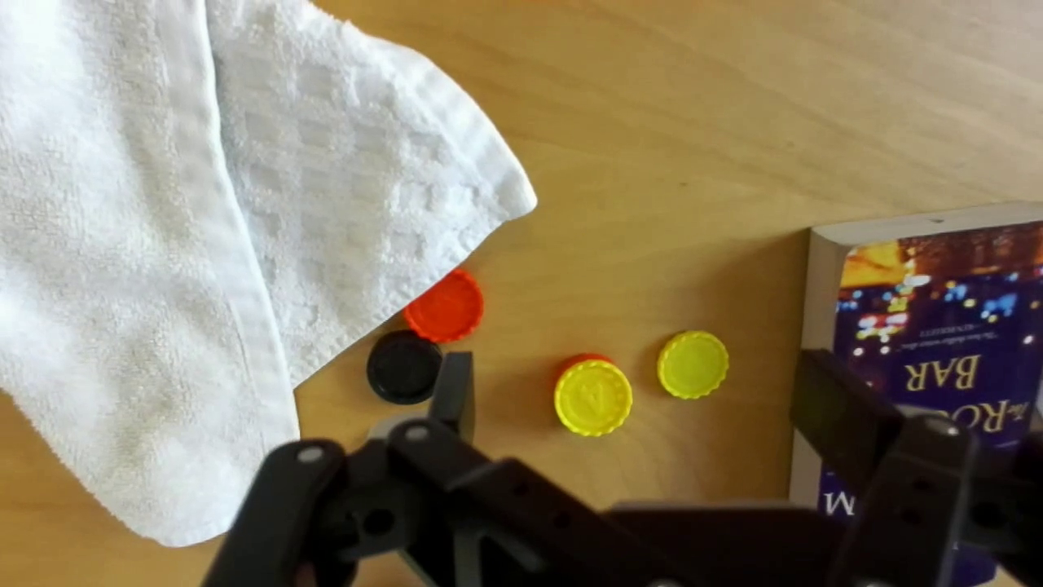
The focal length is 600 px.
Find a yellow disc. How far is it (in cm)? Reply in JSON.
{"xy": [591, 390], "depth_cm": 24.8}
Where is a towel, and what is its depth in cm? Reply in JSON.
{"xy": [258, 174], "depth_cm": 20.8}
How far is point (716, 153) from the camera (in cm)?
23.5
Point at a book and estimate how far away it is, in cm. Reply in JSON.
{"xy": [925, 280], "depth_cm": 23.6}
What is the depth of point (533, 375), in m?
0.258
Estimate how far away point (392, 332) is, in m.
0.243
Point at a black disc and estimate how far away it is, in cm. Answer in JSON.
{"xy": [403, 364], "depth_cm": 24.4}
